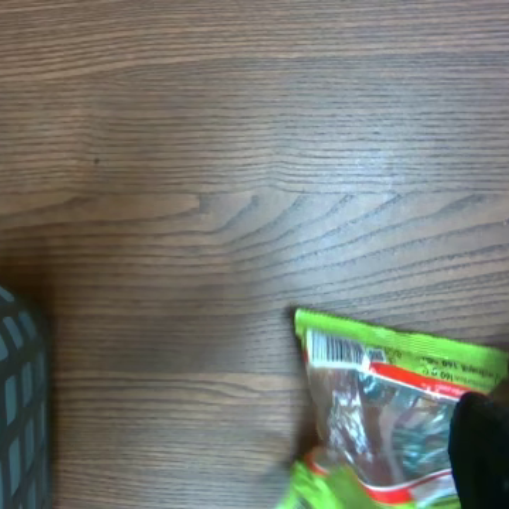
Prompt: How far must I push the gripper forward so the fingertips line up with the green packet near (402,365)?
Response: That'd be 16.3 cm.

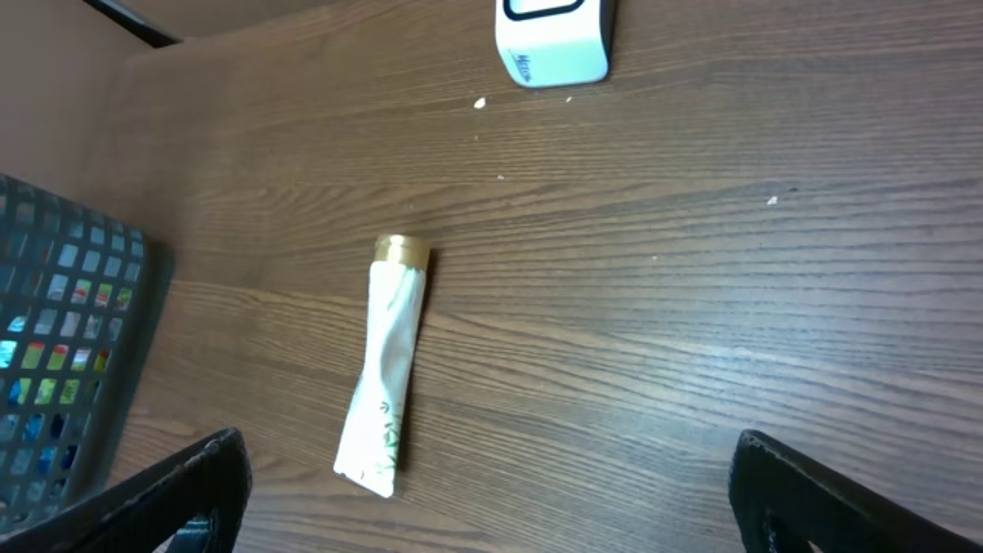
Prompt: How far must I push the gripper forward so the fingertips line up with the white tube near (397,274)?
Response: That'd be 31.0 cm.

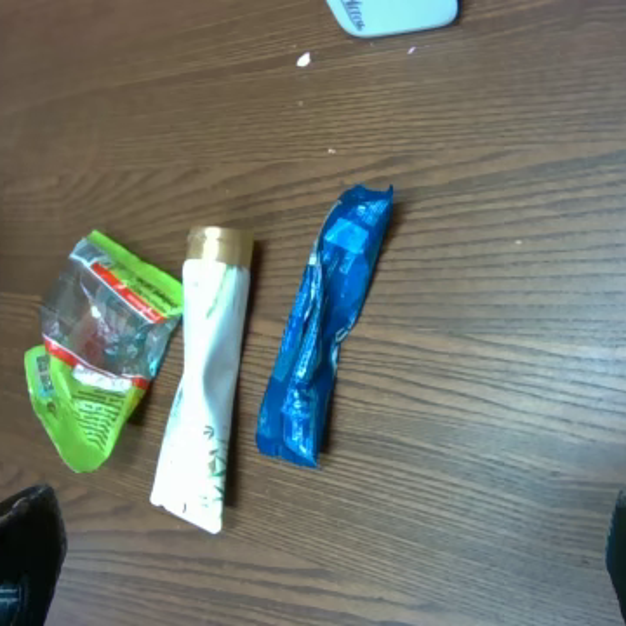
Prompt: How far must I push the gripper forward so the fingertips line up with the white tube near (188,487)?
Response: That'd be 23.7 cm.

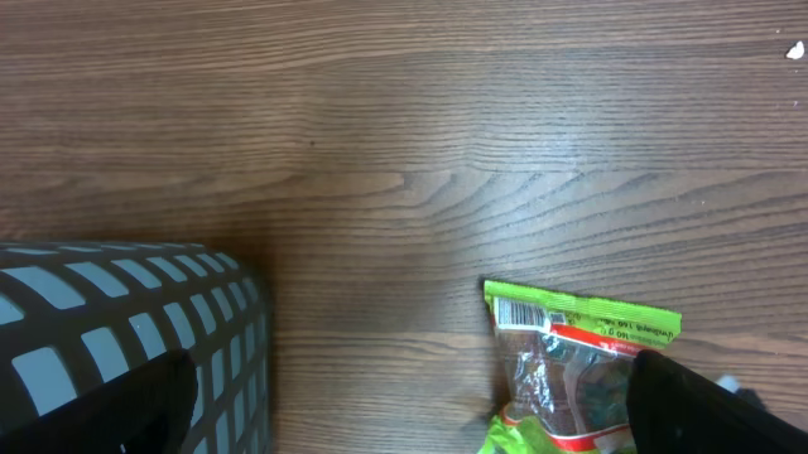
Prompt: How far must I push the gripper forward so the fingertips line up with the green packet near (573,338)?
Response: That'd be 16.5 cm.

